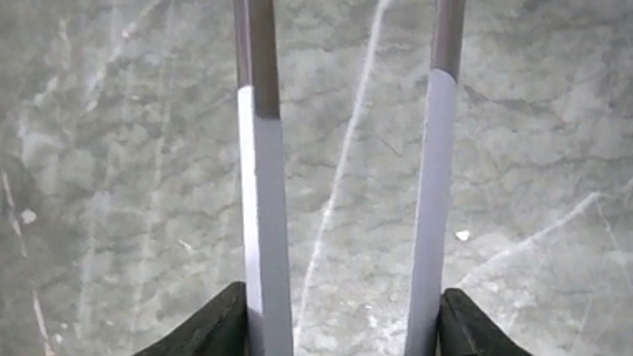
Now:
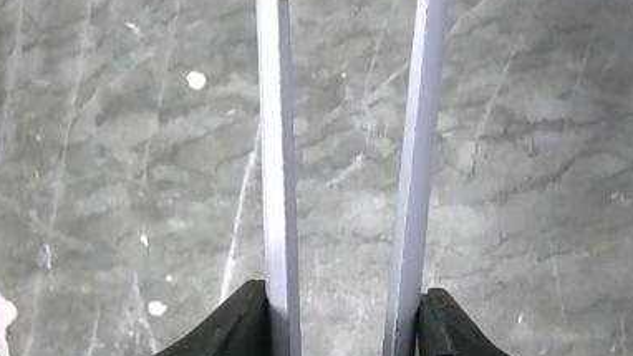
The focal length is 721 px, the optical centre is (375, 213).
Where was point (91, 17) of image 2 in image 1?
[151, 232]
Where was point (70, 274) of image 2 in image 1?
out of view
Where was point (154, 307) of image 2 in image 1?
out of view
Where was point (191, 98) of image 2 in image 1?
hidden
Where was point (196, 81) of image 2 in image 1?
hidden
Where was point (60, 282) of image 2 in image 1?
out of view
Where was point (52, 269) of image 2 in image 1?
out of view
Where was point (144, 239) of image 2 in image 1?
out of view
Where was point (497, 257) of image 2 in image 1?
out of view
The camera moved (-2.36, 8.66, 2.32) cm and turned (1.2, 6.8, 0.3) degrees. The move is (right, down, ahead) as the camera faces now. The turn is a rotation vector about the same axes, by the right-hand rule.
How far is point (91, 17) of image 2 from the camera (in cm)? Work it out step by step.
Match in image 1: (151, 232)
Lens distortion: small
With the camera's turn undone = (151, 232) rotated by (-1.2, -6.8, -0.3) degrees = (53, 250)
Shift in y = 250 − 17 = 233 px
Pixels from centre = 250 − 213 = 37 px
Depth = (focal length × move down − pixels from centre × move ahead) ÷ shift = (721 × 8.66 − 37 × 2.32) ÷ 233 = (6243.86 − 85.84) ÷ 233 = 6158.02 ÷ 233 = 26.4 cm
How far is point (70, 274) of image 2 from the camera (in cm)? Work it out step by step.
Match in image 1: out of view, so can't triangulate
Depth ≈ 29.7 cm
